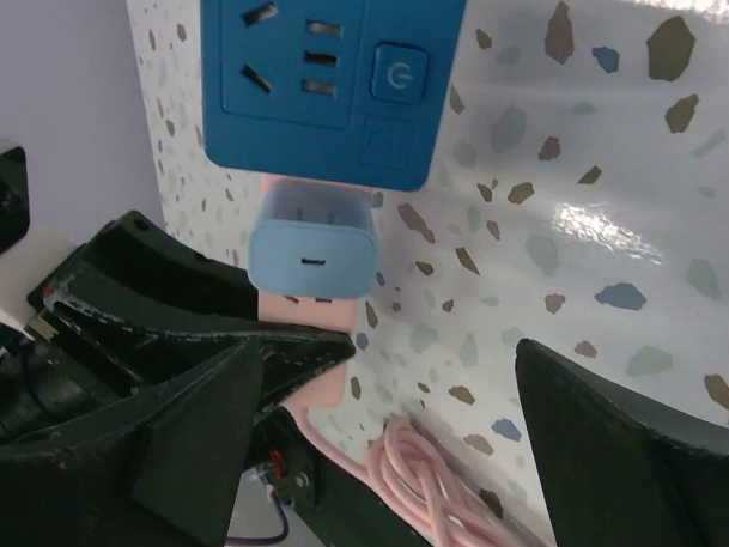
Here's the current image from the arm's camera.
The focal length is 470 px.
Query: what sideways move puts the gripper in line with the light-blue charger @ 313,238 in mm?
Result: left by 24
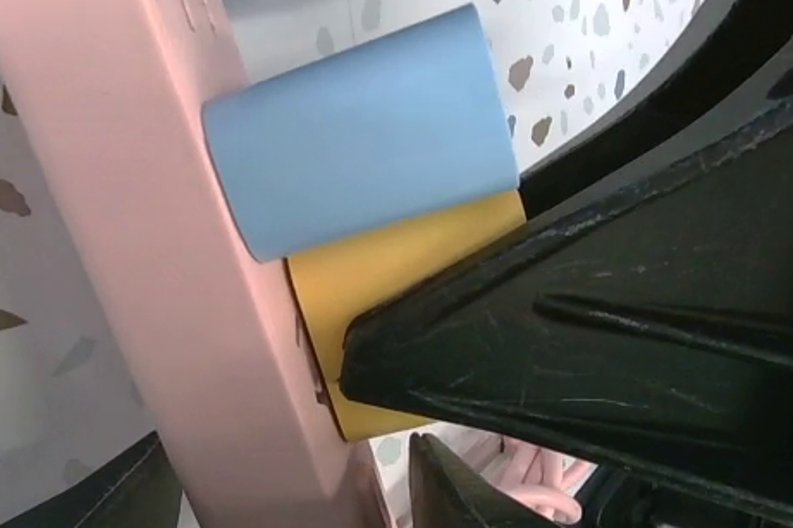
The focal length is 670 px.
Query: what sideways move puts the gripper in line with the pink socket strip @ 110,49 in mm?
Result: left by 22
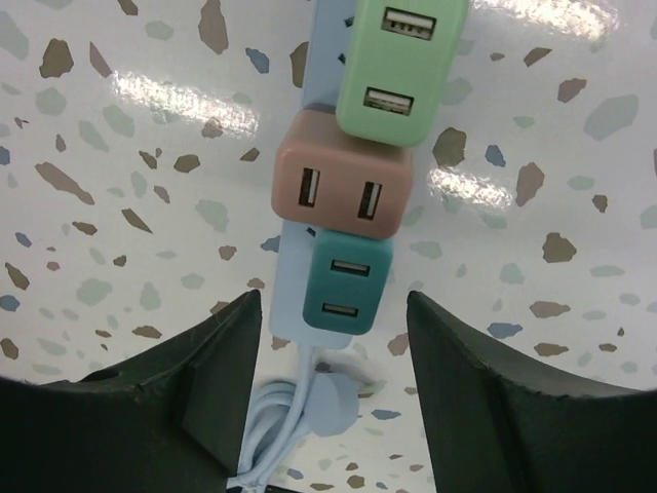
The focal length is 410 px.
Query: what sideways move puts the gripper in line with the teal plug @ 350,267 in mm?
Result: right by 6
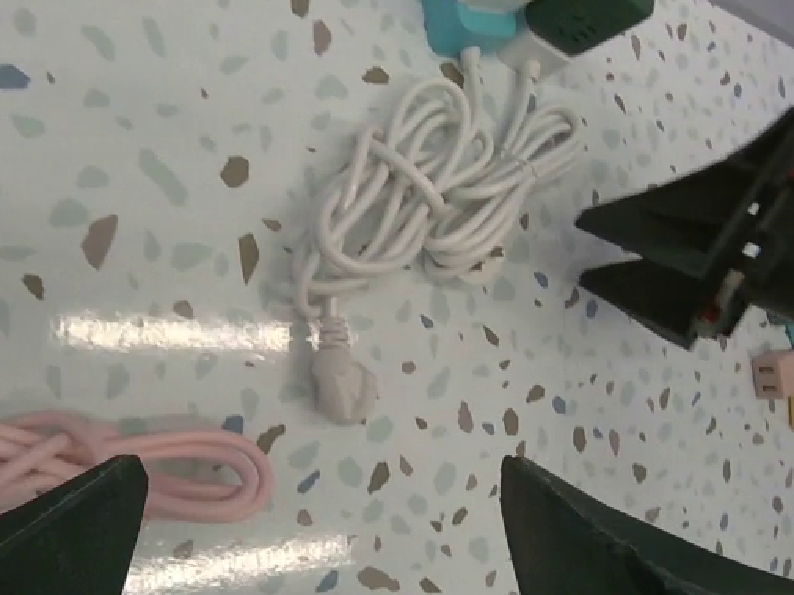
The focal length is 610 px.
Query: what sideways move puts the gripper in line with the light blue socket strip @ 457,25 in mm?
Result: right by 74
